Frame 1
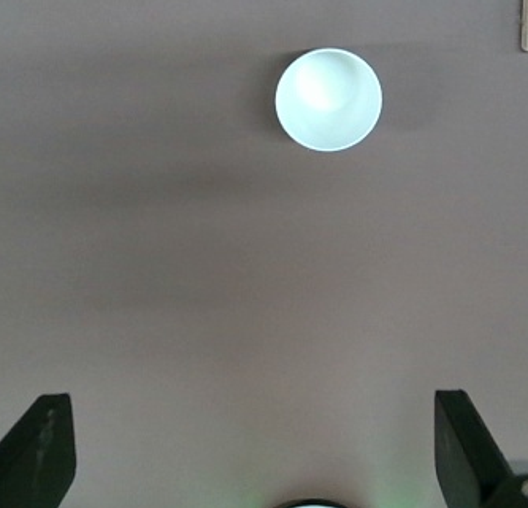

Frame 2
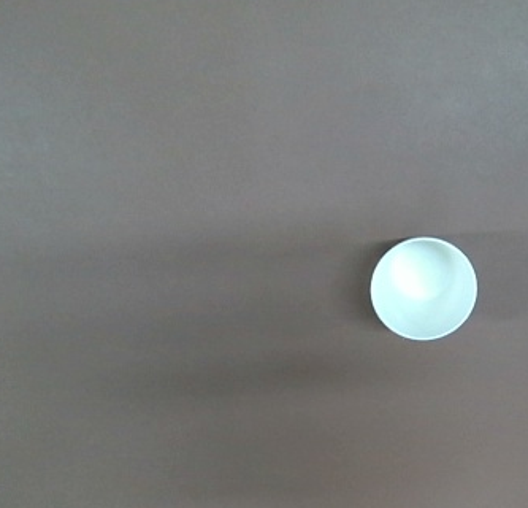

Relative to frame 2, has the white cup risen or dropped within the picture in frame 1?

risen

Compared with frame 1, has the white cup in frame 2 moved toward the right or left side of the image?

right

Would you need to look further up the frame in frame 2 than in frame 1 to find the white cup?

no

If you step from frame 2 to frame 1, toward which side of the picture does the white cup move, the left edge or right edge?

left edge

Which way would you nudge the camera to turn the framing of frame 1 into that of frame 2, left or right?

left

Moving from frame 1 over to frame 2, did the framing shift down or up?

up

